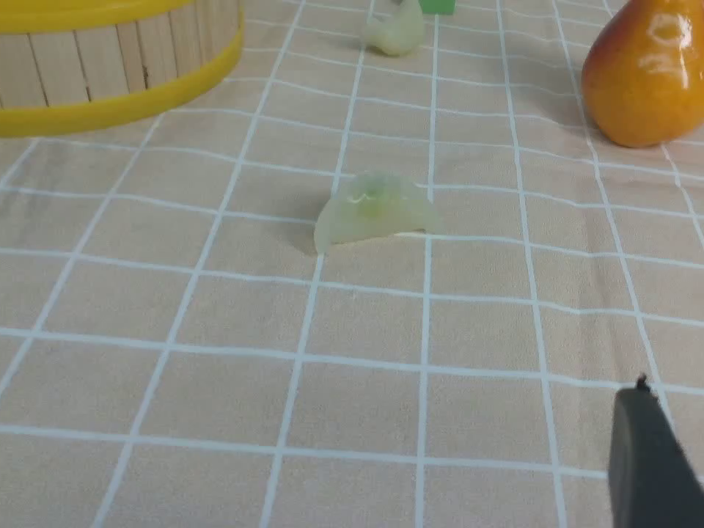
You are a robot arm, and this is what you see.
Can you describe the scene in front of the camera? A beige cloth with a pale grid pattern covers the surface, with two pale greenish dumpling-like pieces lying on it. A round container with yellow rims is at the upper left, and a glossy orange-brown pear is at the upper right. Part of a dark object, likely a gripper finger, shows at the lower right.
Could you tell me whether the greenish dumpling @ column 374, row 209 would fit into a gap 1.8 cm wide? No
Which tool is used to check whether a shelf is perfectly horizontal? A spirit level
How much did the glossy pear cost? The photo can't tell me that.
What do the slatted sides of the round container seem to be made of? Wood or bamboo
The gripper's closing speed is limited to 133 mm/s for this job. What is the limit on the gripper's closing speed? 133 mm/s
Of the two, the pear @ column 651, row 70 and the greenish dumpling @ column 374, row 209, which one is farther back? The pear
